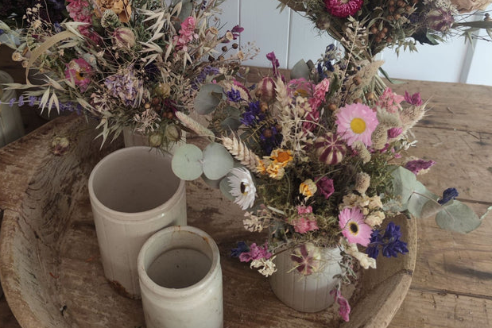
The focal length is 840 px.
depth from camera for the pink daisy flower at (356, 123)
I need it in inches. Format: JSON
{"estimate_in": 28.3}
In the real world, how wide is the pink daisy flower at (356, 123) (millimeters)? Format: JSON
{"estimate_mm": 38}
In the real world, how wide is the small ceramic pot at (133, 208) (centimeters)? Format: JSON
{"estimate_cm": 10.4}
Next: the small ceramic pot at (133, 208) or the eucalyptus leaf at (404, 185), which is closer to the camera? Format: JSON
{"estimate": "eucalyptus leaf"}
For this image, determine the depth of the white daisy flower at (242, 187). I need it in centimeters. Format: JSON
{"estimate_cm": 75.5}
